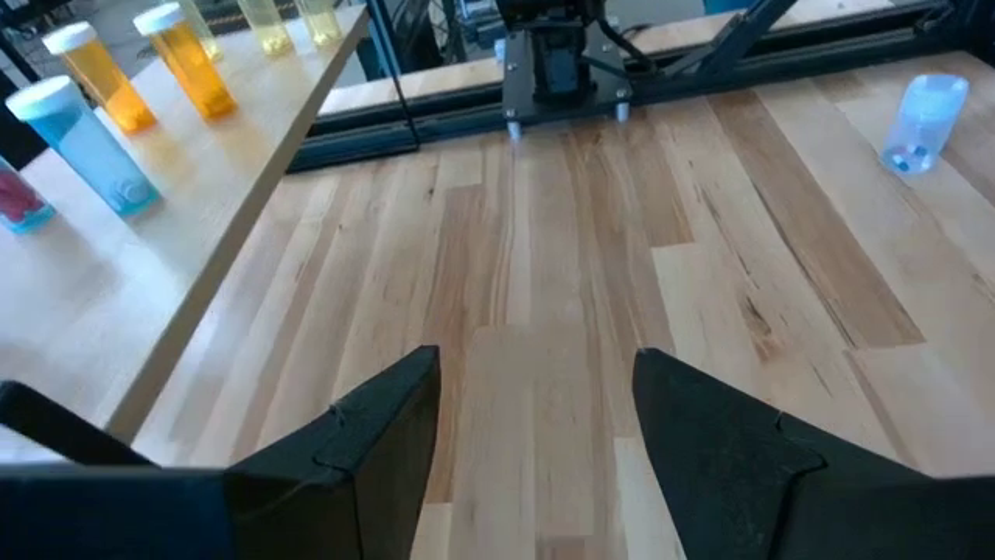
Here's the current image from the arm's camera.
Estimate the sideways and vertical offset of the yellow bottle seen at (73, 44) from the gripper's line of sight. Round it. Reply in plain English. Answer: Just 26 centimeters left and 9 centimeters up.
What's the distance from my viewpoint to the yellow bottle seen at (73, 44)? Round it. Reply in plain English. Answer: That's 29 centimeters.
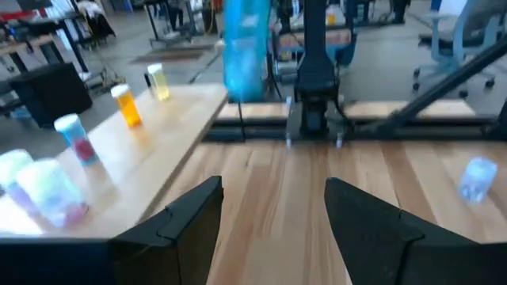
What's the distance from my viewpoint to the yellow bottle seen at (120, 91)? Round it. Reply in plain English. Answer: That's 38 centimeters.
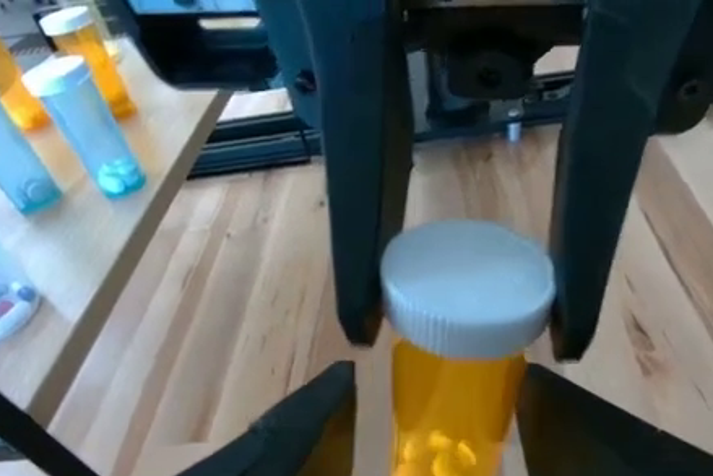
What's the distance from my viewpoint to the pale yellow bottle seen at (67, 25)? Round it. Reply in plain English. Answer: That's 30 centimeters.
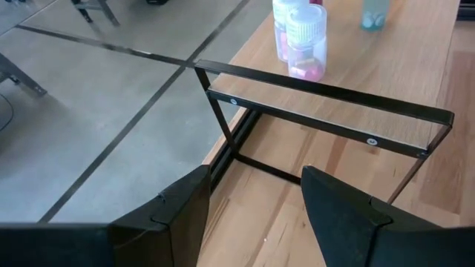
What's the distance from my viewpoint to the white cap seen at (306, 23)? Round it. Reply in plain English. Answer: That's 19 centimeters.
